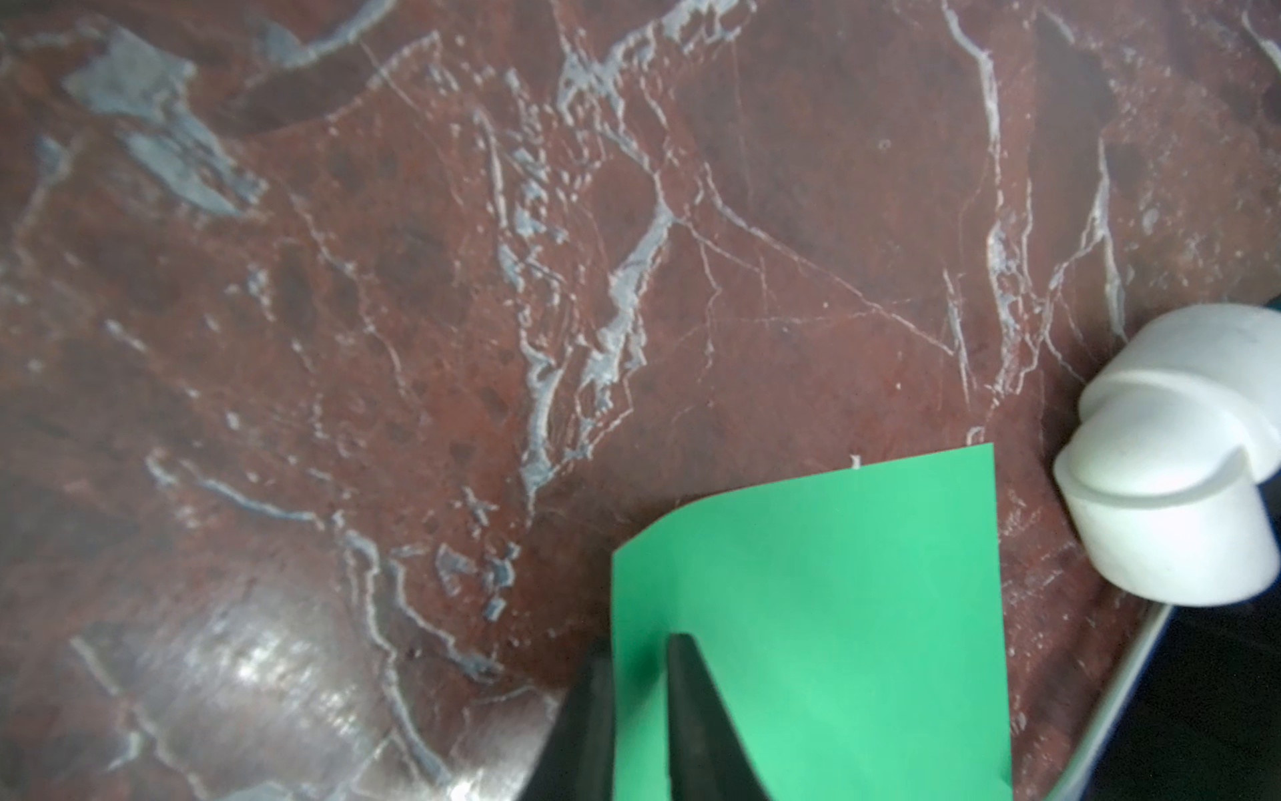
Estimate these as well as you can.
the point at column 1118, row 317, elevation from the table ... 0.000 metres
